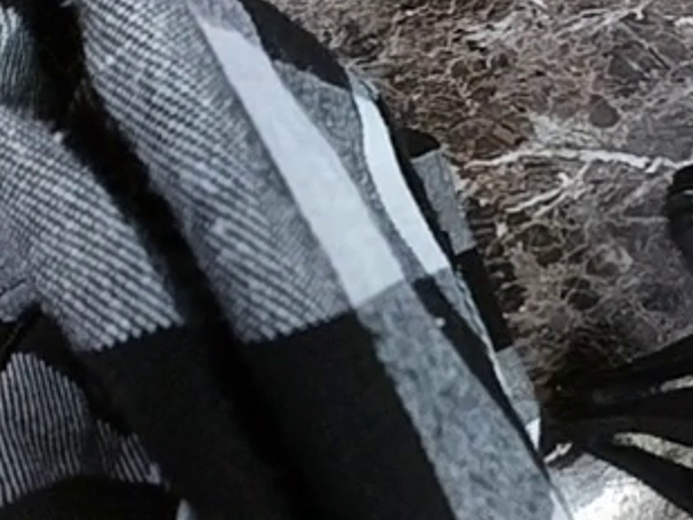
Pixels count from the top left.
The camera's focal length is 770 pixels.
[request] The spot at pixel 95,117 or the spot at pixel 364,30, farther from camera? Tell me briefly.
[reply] The spot at pixel 364,30.
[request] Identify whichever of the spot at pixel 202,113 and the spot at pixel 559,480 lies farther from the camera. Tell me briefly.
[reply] The spot at pixel 559,480 is more distant.
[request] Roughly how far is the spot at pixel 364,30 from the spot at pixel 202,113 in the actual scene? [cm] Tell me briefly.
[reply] 25.4 centimetres
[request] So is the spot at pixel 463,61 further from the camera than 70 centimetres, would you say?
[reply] no
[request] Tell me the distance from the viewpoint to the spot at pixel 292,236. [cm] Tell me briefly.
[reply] Close to 6.6 centimetres.
